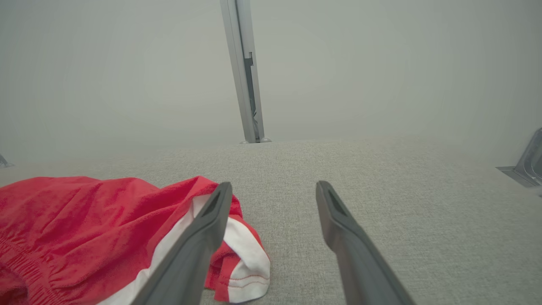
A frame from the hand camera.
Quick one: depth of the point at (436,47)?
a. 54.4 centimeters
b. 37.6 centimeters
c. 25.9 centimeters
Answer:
a
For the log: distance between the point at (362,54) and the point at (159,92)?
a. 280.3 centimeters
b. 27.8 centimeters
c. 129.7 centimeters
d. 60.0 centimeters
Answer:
d
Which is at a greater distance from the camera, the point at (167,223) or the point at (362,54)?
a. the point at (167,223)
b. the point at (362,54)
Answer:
b
